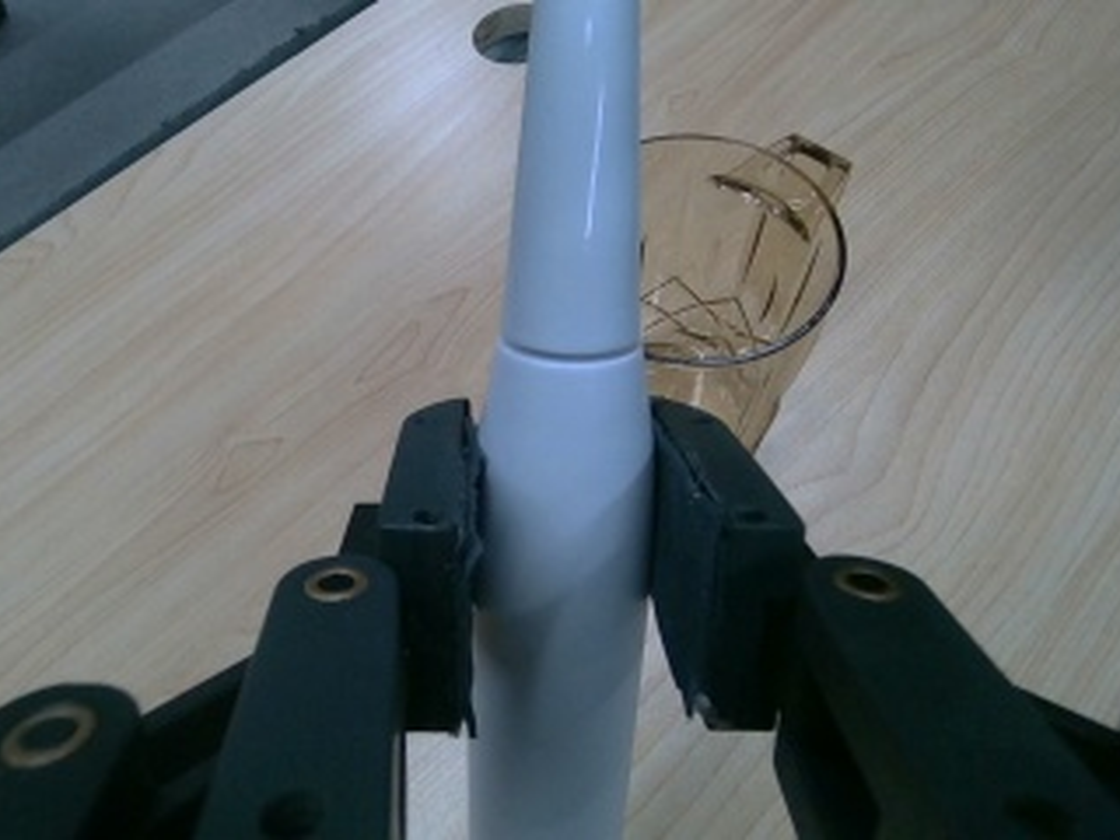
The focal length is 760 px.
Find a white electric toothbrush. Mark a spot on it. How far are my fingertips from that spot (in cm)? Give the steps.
Where the fingertips would meet: at (544, 470), depth ≈ 11.4 cm
White electric toothbrush: at (565, 428), depth ≈ 8.7 cm
Forward = object depth - fingertip depth = 8.7 - 11.4 = -2.7 cm
Right of the fingertips ≈ 0.0 cm
Down from the fingertips ≈ -0.6 cm
Distance = sqrt(forward^2 + right^2 + down^2) = sqrt((-2.7)^2 + 0.0^2 + (-0.6)^2) = 2.8 cm
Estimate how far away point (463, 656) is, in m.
0.08
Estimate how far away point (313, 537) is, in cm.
27.9
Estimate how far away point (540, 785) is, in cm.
11.0
